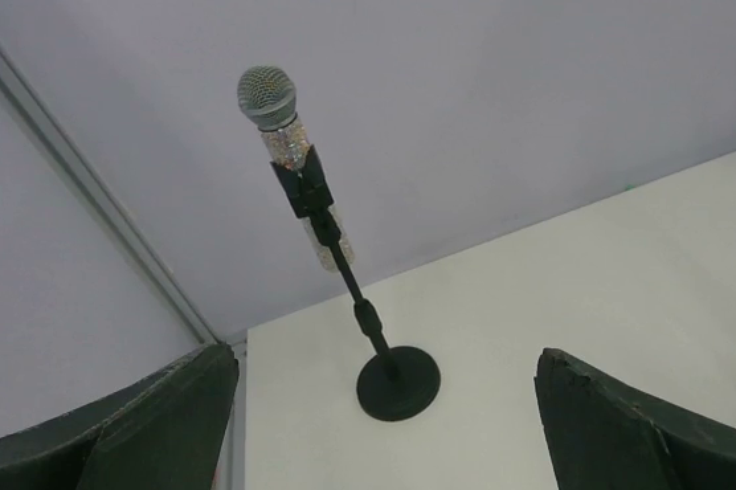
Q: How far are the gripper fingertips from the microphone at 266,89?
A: The fingertips are 14.2 inches from the microphone at 266,89.
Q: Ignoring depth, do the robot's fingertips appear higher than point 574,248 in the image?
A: No.
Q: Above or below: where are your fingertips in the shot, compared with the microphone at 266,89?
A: In the shot, the fingertips are below the microphone at 266,89.
